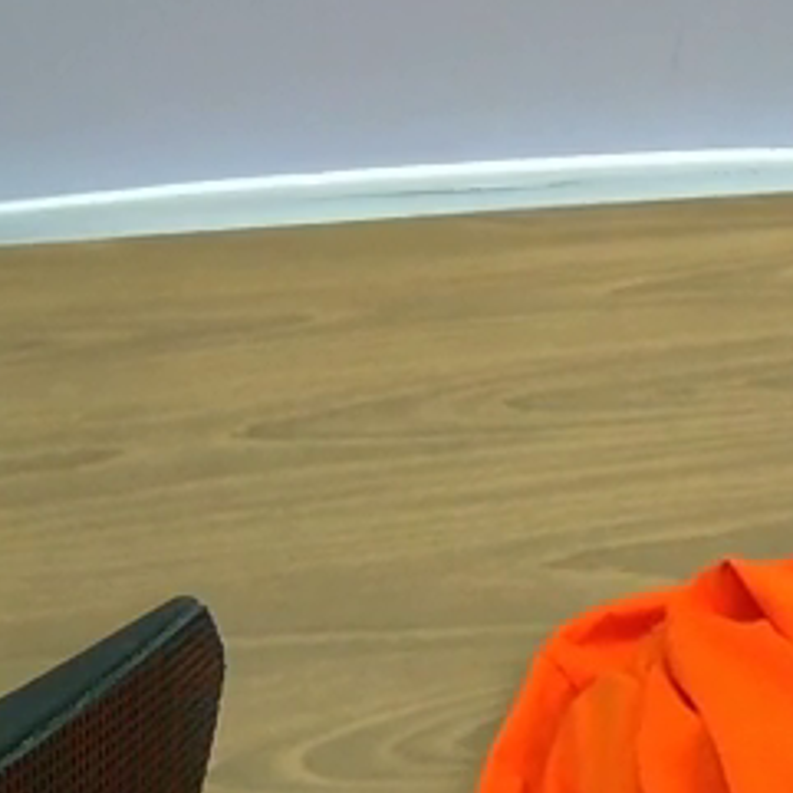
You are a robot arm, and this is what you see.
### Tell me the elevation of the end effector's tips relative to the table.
30.8 centimetres

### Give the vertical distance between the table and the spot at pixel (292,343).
0.0 centimetres

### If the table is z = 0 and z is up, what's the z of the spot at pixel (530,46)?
6.8 centimetres

